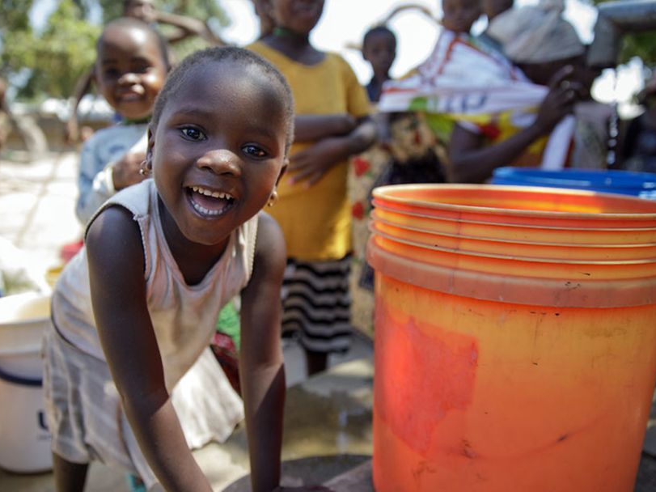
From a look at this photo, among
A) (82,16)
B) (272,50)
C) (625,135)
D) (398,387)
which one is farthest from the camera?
(82,16)

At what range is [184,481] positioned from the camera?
1114 millimetres

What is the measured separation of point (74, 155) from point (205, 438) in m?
20.3

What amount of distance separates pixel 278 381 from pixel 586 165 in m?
1.74

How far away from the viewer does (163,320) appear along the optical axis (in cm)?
130

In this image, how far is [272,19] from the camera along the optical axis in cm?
280

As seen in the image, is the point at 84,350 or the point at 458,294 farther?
the point at 84,350

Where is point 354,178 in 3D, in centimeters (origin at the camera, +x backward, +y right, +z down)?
(-352, 18, -44)

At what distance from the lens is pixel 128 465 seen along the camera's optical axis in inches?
56.5

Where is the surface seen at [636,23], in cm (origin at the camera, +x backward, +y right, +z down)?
(-204, 118, -85)

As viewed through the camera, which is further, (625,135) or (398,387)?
(625,135)

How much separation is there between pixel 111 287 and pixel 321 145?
129 cm

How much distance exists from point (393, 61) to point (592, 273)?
3.58 metres

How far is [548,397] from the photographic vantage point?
1007 mm

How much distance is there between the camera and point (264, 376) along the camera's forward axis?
4.43 feet

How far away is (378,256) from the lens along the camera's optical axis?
118cm

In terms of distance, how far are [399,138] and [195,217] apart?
2143mm

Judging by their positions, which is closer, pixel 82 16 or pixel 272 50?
pixel 272 50

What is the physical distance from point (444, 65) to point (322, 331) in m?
1.37

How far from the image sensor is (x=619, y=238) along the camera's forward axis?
94 centimetres

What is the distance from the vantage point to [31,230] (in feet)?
23.9

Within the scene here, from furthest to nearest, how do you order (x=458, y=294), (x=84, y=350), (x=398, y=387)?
(x=84, y=350) → (x=398, y=387) → (x=458, y=294)

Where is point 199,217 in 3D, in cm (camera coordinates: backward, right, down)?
(-105, -25, -6)
